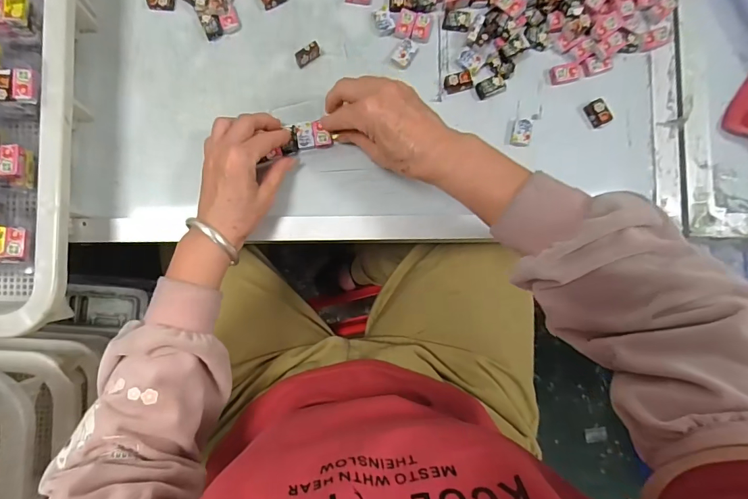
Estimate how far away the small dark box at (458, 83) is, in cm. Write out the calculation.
Edge pixels: (443, 86), (472, 78)
Physical size ~ 3.1 cm
Size in pixels = sqrt((472 - 443)**2 + (86 - 78)**2) = 30 px
Focal length ~ 400 px
Distance from the camera = focal length * physical size / size in pixels = 400 * 3.1 / 30 = 41.3 cm
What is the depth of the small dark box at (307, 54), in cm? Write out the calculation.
Edge pixels: (296, 62), (319, 47)
Physical size ~ 2.9 cm
Size in pixels = sqrt((319 - 296)**2 + (62 - 47)**2) = 27 px
Distance from the camera = focal length * physical size / size in pixels = 400 * 2.9 / 27 = 43.0 cm
